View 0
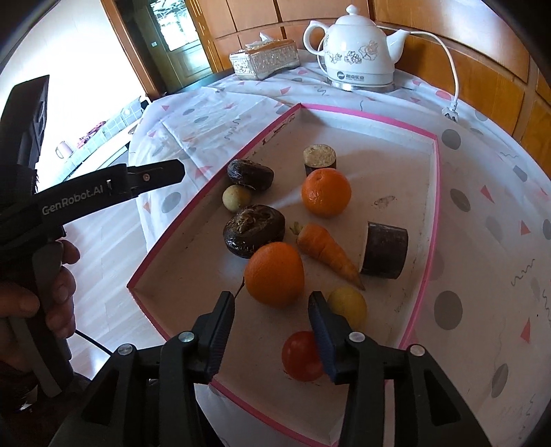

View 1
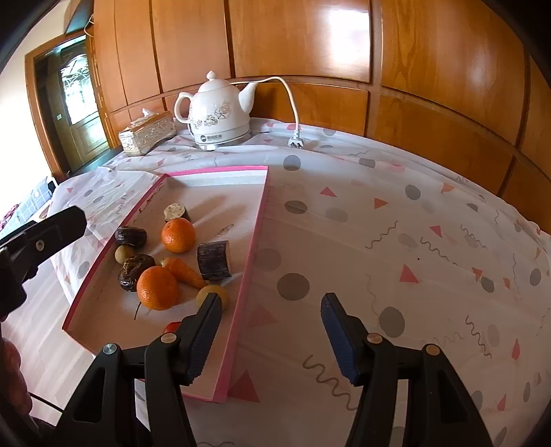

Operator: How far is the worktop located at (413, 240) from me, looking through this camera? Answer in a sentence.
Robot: It's about 23.3 cm away.
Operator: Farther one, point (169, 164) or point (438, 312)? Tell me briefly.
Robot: Looks like point (169, 164).
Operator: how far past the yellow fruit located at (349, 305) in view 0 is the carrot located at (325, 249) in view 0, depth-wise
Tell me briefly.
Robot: About 2.8 cm.
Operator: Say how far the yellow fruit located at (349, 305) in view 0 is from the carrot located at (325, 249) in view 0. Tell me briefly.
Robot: 4.2 cm
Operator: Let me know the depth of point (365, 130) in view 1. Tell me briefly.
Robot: Somewhere near 40.9 cm.
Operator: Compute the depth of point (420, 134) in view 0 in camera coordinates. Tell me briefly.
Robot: Close to 17.5 cm.
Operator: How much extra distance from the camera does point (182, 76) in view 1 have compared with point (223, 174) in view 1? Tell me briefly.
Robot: Around 20.9 cm, I think.
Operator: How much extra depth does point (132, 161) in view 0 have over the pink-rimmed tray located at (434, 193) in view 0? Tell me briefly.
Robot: Something like 24.5 cm.
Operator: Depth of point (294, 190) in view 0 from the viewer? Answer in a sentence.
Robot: I'd estimate 19.5 cm.
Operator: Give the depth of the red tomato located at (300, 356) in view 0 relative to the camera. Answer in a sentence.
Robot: Its depth is about 10.1 cm.
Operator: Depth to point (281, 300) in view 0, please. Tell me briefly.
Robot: Around 12.0 cm.
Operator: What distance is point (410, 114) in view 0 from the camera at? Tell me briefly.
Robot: Close to 21.5 cm.
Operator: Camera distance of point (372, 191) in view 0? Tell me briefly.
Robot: Maybe 17.7 cm.
